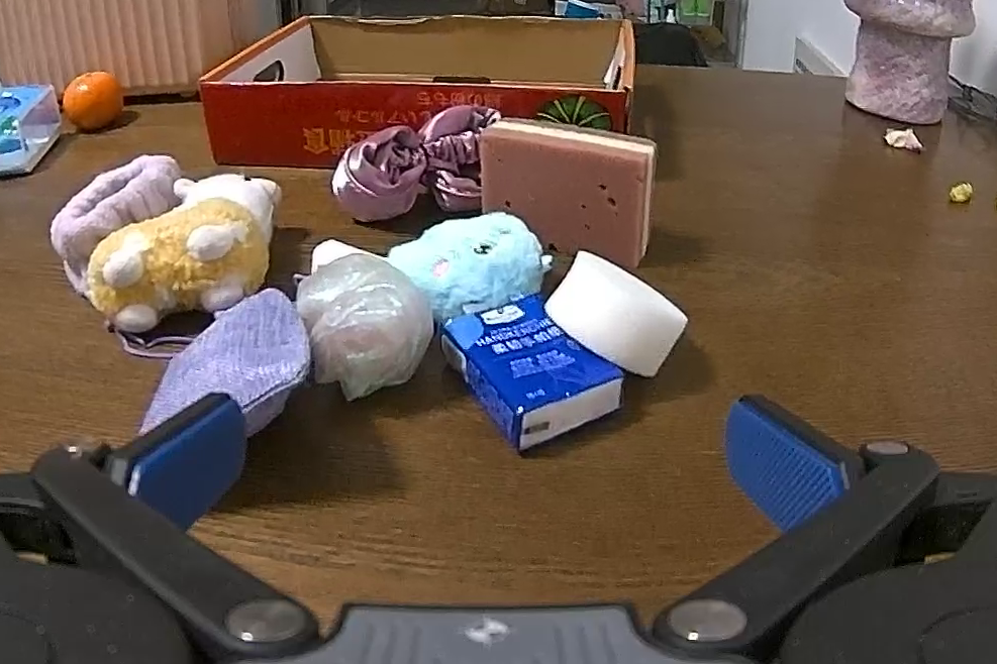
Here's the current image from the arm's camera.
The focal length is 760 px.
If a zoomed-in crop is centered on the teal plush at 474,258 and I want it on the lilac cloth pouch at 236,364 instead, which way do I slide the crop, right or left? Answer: left
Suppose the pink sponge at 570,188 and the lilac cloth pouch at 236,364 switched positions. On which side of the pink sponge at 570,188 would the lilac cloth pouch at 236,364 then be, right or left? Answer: right
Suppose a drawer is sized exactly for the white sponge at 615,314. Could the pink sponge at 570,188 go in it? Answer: no
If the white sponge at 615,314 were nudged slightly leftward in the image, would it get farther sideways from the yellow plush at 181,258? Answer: no
